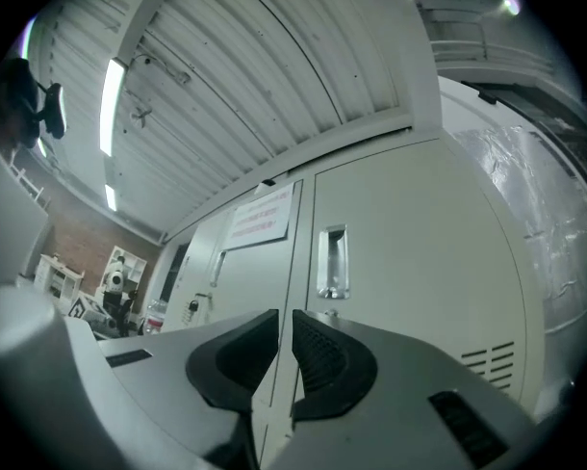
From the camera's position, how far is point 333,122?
1.044 meters

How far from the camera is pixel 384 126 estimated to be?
32.44 inches

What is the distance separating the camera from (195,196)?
2039 millimetres

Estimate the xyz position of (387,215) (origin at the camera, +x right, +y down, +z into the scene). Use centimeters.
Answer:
(12.6, -2.7, 17.6)

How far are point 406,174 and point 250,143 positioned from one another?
1.488 metres

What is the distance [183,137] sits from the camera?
1171mm

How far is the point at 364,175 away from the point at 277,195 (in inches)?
7.83

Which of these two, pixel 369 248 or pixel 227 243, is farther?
pixel 227 243

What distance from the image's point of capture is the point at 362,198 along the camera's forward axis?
0.211 m

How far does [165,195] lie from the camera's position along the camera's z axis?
2.031 m

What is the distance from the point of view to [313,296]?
0.179 m

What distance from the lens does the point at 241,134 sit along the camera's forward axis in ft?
3.906

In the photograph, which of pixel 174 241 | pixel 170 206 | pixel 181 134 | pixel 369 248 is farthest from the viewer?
pixel 174 241

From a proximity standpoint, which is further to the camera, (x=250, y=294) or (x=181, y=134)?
(x=181, y=134)

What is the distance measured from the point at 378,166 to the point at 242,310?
0.350 metres

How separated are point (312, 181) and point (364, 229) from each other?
0.544 ft

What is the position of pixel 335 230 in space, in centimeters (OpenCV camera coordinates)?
(6.2, -0.6, 21.0)

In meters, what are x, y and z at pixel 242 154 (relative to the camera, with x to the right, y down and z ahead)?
(-0.544, -0.861, 1.391)

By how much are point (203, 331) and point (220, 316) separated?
0.799 ft

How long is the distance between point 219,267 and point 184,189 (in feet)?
7.570

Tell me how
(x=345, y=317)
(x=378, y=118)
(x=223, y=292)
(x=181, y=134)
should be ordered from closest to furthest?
(x=345, y=317) → (x=223, y=292) → (x=378, y=118) → (x=181, y=134)

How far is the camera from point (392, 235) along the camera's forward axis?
161 mm
